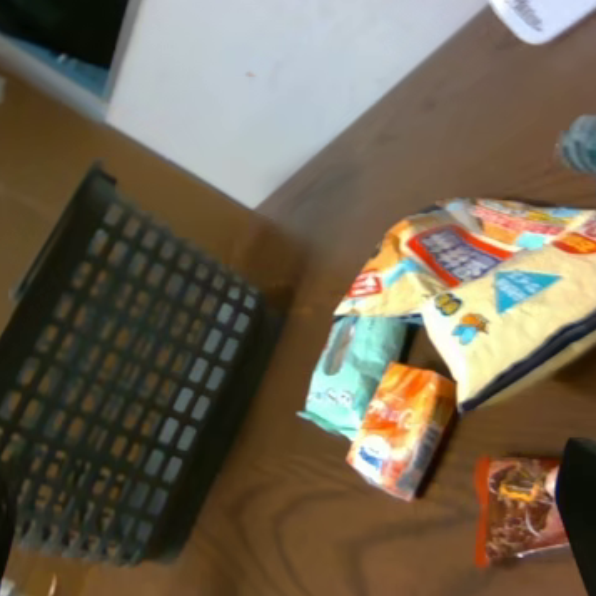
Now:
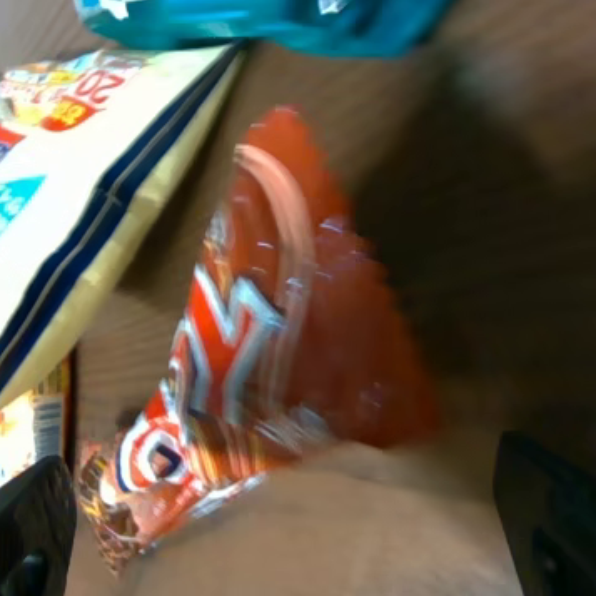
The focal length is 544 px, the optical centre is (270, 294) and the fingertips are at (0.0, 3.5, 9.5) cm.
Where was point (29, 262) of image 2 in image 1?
[547, 323]
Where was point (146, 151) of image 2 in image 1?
out of view
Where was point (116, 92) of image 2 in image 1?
out of view
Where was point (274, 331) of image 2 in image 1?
out of view
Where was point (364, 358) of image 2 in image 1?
out of view
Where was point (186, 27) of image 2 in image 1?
out of view
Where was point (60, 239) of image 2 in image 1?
[579, 316]
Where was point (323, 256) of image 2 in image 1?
out of view
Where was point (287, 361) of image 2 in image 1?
out of view
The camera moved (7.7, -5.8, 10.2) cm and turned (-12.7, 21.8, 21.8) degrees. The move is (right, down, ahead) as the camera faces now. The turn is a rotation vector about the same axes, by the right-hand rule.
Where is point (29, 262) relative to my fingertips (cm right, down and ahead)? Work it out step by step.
In image 1: (547, 323)
Lens distortion: small
Corrected for the turn = (547, 323) rotated by (12.7, -21.8, -21.8) degrees = (297, 146)
Shift in x = 297 - 29 = 268 px
Pixels from centre = 297 - 270 = 27 px
Depth = (focal length · move right - pixels from centre · move ahead) / shift = (544 · 7.7 - 27 · 10.2) / 268 = (4188.8 - 275.4) / 268 = 3913.4 / 268 = 14.6 cm
Right of the camera = (x - centre x) · depth / focal length = (29 - 270) · 14.6 / 544 = -6.5 cm
Down from the camera = (y - centre y) · depth / focal length = (262 - 294) · 14.6 / 544 = -0.9 cm
From the fingertips = (right, down, depth) - fingertips = (-6.5, -0.9, 14.6) - (0.0, 3.5, 9.5) = (-6.5, -4.4, 5.1) cm
If I closed now, would that point be between the fingertips? no
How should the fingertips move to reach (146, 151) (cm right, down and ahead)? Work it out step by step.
In image 1: out of view, so can't triangulate
Estimated depth ≈ 14.8 cm
Right of the camera = (x - centre x) · depth / focal length = (146 - 270) · 14.8 / 544 = -3.4 cm
Down from the camera = (y - centre y) · depth / focal length = (151 - 294) · 14.8 / 544 = -3.9 cm
From the fingertips = (right, down, depth) - fingertips = (-3.4, -3.9, 14.8) - (0.0, 3.5, 9.5) = (-3.4, -7.4, 5.3) cm
If I closed now, would that point be between the fingertips? no
